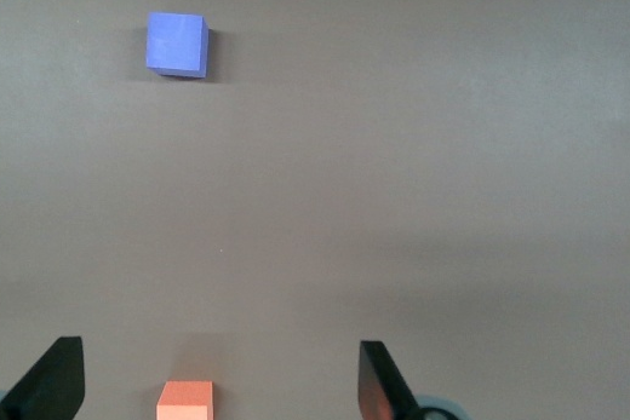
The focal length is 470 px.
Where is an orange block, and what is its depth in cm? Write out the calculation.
Location: (187, 416)
Opposite edges: (156, 418), (213, 418)
Apparent span = 213 - 156 = 57 px
Real span ~ 6.9 cm
Distance from the camera = focal length * real span / apparent span = 470 * 6.9 / 57 = 56.9 cm
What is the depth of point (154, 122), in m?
0.580
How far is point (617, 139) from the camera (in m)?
0.579
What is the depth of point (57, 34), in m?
0.571
